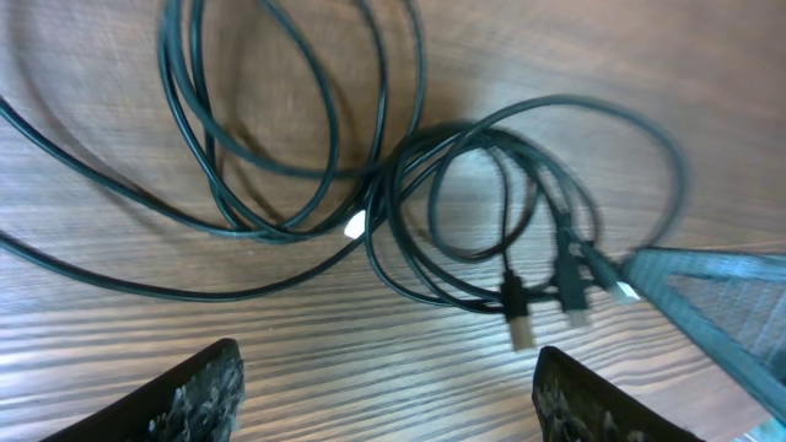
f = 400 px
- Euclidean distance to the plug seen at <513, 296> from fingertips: 3.2 in
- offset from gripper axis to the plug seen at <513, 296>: 1.9 in to the right and 1.0 in down
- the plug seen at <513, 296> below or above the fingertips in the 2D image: above
